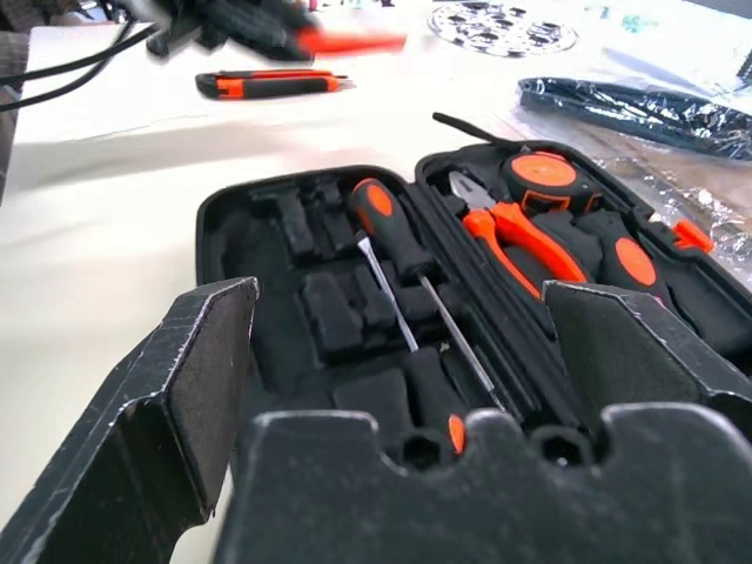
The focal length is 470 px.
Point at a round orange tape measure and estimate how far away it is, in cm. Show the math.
Position in the image: (544, 182)
Edge pixels: (506, 180), (596, 184)
Span in the image = sqrt((596 - 506)**2 + (184 - 180)**2) = 90 px
Real span ~ 6.4 cm
Depth = focal length * real span / span in the image = 470 * 6.4 / 90 = 33.4 cm
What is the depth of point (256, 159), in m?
0.39
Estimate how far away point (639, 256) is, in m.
0.28
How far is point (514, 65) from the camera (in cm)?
57.2
